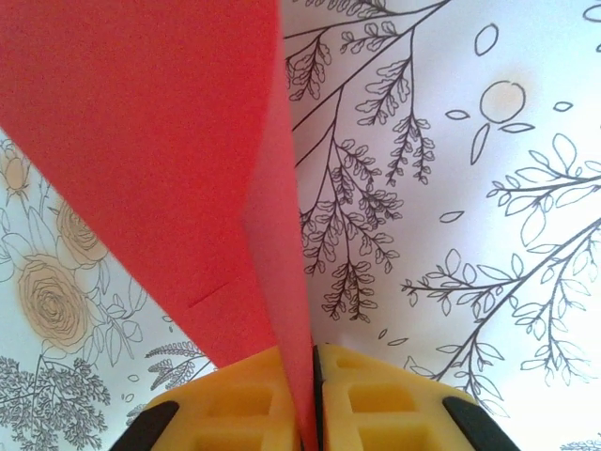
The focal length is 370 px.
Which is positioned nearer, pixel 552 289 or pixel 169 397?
pixel 169 397

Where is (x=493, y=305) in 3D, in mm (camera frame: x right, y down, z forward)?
(47, 20, 90)

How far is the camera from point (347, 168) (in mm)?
96

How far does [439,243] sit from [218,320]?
67 millimetres

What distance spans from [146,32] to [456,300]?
4.13 inches

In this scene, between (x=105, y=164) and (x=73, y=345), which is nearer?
(x=105, y=164)

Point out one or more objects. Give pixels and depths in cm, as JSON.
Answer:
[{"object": "part-folded red paper", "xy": [168, 140], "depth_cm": 9.8}]

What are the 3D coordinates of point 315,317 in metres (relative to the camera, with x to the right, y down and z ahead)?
(0.004, 0.027, 0.108)

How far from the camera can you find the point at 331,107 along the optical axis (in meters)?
0.094

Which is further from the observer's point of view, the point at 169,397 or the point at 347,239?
the point at 347,239

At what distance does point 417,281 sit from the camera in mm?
96

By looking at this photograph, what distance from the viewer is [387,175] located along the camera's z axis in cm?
9.3

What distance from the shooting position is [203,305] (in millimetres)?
108

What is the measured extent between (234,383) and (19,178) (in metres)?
0.130

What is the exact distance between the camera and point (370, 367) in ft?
0.245

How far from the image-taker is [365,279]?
10.0 centimetres

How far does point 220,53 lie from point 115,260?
84 mm

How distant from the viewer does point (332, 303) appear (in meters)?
0.105
